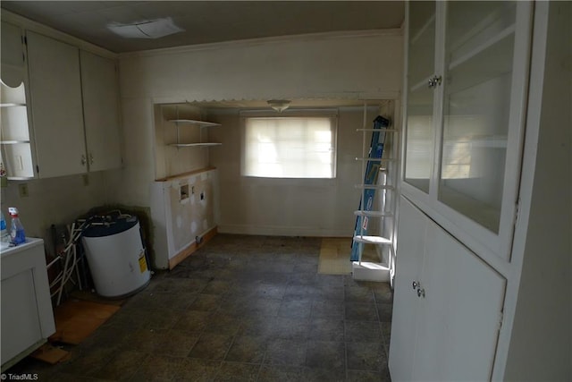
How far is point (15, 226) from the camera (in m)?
2.09
